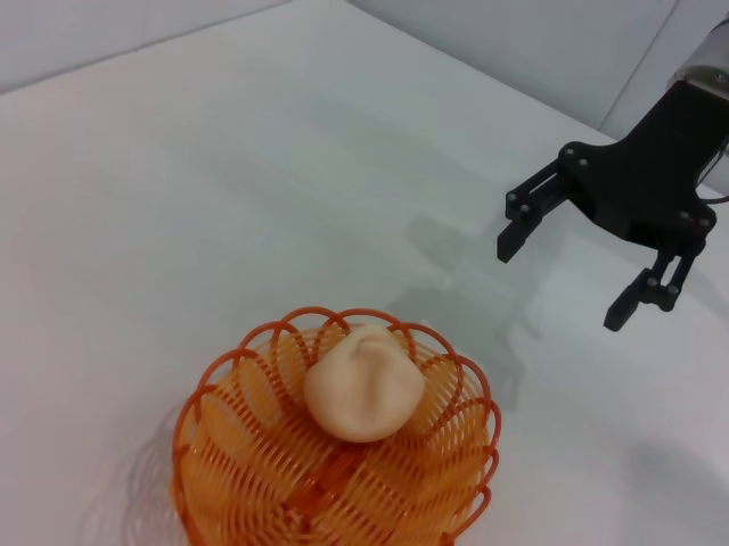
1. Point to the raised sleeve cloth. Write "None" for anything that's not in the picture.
None
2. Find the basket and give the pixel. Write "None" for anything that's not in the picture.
<252, 456>
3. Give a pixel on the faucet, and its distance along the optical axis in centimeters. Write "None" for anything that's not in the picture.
None
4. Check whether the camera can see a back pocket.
no
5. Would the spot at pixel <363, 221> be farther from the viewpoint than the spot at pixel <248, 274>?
yes
